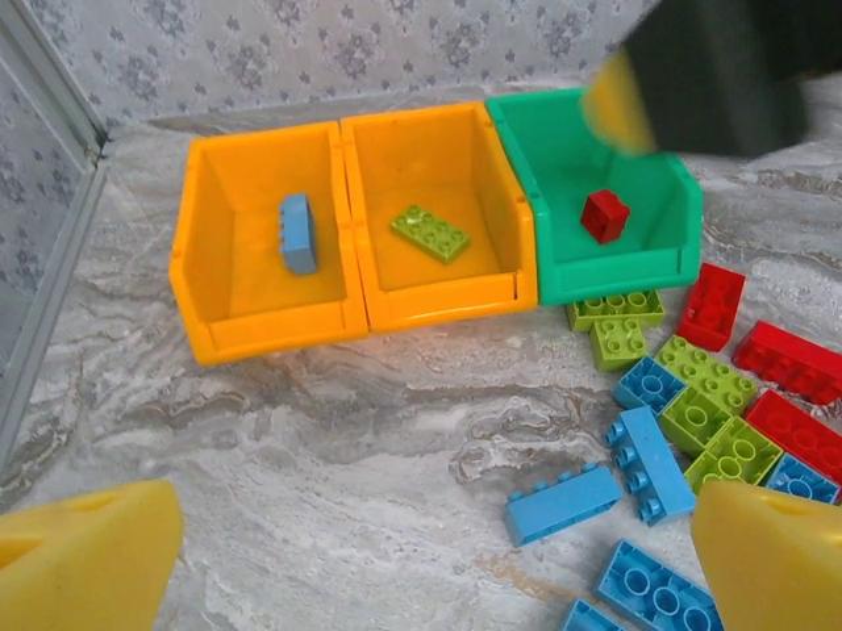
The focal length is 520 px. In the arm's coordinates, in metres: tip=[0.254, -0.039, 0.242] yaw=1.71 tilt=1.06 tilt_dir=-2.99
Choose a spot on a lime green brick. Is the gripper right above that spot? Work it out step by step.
Lime green brick: at (430, 233)
Spot straight below the gripper: (449, 624)
Offset right in the picture ≈ -0.009 m
Offset up in the picture ≈ 0.281 m
Picture right, in the arm's axes = (cos(yaw), sin(yaw)) = (cos(1.71), sin(1.71)) = (-0.139, 0.990)
Picture up, in the arm's axes = (-sin(yaw), cos(yaw)) = (-0.990, -0.139)
Move = offset right × picture right + offset up × picture up = -0.009 × (-0.139, 0.990) + 0.281 × (-0.990, -0.139) = (-0.277, -0.048) m
New position = tip + move = (0.254, -0.039) + (-0.277, -0.048) = (-0.023, -0.087) m
Distance to move = √((-0.277)² + (-0.048)²) = 0.281 m
Lined up (within 0.02 m)? 0.281 ≥ 0.02, so no
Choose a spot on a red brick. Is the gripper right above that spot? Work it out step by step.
Red brick: at (605, 214)
Spot straight below the gripper: (449, 624)
Offset right in the picture ≈ 0.131 m
Offset up in the picture ≈ 0.281 m
Picture right, in the arm's axes = (cos(yaw), sin(yaw)) = (cos(1.71), sin(1.71)) = (-0.139, 0.990)
Picture up, in the arm's axes = (-sin(yaw), cos(yaw)) = (-0.990, -0.139)
Move = offset right × picture right + offset up × picture up = 0.131 × (-0.139, 0.990) + 0.281 × (-0.990, -0.139) = (-0.296, 0.091) m
New position = tip + move = (0.254, -0.039) + (-0.296, 0.091) = (-0.042, 0.052) m
Distance to move = √((-0.296)² + 0.091²) = 0.310 m
Lined up (within 0.02 m)? 0.310 ≥ 0.02, so no
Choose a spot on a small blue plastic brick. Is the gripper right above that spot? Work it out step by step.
Small blue plastic brick: at (299, 235)
Spot straight below the gripper: (449, 624)
Offset right in the picture ≈ -0.112 m
Offset up in the picture ≈ 0.261 m
Picture right, in the arm's axes = (cos(yaw), sin(yaw)) = (cos(1.71), sin(1.71)) = (-0.139, 0.990)
Picture up, in the arm's axes = (-sin(yaw), cos(yaw)) = (-0.990, -0.139)
Move = offset right × picture right + offset up × picture up = -0.112 × (-0.139, 0.990) + 0.261 × (-0.990, -0.139) = (-0.243, -0.147) m
New position = tip + move = (0.254, -0.039) + (-0.243, -0.147) = (0.011, -0.186) m
Distance to move = √((-0.243)² + (-0.147)²) = 0.284 m
Lined up (within 0.02 m)? 0.284 ≥ 0.02, so no
